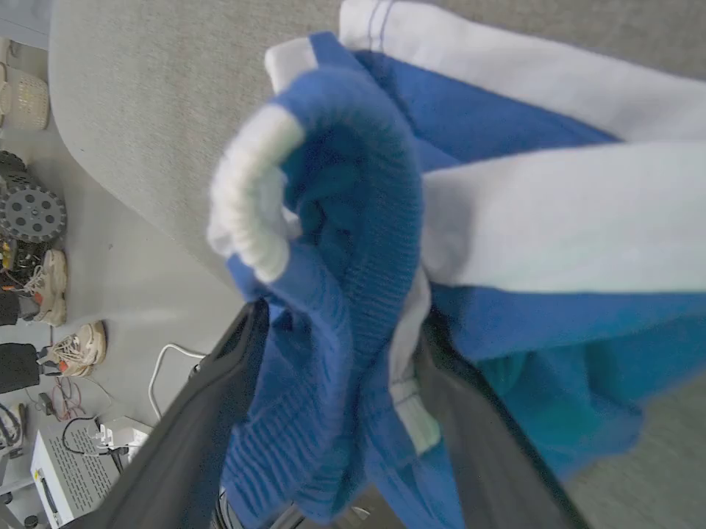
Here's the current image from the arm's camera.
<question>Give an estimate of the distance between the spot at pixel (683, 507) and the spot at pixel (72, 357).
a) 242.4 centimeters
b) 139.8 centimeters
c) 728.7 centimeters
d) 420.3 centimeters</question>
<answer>b)</answer>
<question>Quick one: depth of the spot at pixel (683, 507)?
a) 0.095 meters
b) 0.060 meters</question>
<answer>a)</answer>
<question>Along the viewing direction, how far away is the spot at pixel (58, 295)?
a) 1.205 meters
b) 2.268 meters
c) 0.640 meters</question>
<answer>a)</answer>
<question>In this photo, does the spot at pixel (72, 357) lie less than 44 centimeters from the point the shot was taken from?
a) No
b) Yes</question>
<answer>a)</answer>
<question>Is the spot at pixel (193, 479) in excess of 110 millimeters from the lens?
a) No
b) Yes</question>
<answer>a)</answer>
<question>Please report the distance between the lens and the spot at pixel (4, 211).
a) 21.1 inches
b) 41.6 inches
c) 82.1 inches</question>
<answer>b)</answer>
